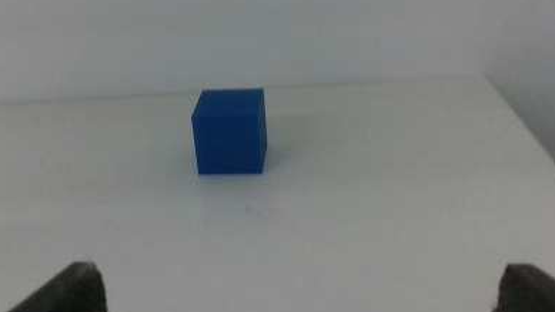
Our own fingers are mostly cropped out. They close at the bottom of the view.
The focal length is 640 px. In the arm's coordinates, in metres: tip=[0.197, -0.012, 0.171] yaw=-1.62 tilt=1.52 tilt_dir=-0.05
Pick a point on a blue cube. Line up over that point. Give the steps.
Blue cube: at (228, 131)
Spot straight below the gripper: below the image
Error right in the image: about -0.044 m
Error up in the image: about 0.343 m
Image right, in the arm's axes = (cos(yaw), sin(yaw)) = (cos(-1.62), sin(-1.62)) = (-0.049, -0.999)
Image up, in the arm's axes = (-sin(yaw), cos(yaw)) = (0.999, -0.049)
Move = error right * image right + error up * image up = -0.044 * (-0.049, -0.999) + 0.343 * (0.999, -0.049) = (0.345, 0.027) m
Target = tip + move = (0.197, -0.012) + (0.345, 0.027) = (0.542, 0.015) m
Length of the move = sqrt(0.345^2 + 0.027^2) = 0.346 m
Lined up before moving (within 0.02 m)? 0.346 >= 0.02, so no
